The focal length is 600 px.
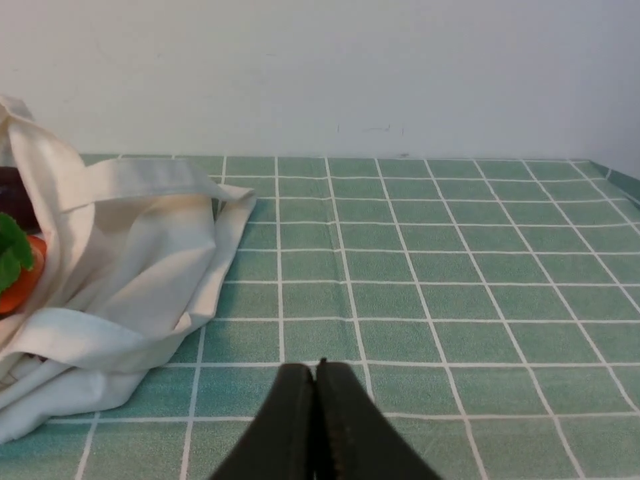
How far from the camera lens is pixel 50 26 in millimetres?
516

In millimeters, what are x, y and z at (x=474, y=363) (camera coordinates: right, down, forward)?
(103, 82, 412)

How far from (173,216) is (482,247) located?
0.266m

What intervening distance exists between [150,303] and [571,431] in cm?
26.6

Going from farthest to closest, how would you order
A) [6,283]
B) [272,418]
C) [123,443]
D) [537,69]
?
[537,69], [123,443], [6,283], [272,418]

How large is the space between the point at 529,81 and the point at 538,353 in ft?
1.051

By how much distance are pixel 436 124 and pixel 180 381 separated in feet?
1.345

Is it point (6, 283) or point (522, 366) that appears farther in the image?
point (522, 366)

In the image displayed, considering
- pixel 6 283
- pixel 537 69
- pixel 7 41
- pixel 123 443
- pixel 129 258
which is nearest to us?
pixel 6 283

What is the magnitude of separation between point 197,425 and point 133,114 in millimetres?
355

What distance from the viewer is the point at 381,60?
0.590 meters

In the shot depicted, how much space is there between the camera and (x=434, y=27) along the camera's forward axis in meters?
0.577

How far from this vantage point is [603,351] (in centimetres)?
44.0

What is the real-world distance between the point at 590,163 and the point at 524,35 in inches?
7.52

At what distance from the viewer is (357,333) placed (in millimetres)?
422

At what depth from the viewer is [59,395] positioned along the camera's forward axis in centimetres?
30.9

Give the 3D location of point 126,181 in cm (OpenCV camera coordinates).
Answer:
(-12.3, -3.7, 37.9)

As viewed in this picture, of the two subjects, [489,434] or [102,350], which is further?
[489,434]

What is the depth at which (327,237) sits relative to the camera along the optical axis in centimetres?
51.9

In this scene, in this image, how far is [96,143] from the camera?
0.600 meters

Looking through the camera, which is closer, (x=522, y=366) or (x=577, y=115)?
(x=522, y=366)

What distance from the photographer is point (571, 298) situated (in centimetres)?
48.8

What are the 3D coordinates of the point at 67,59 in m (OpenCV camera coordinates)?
(-0.229, -0.164, 0.537)
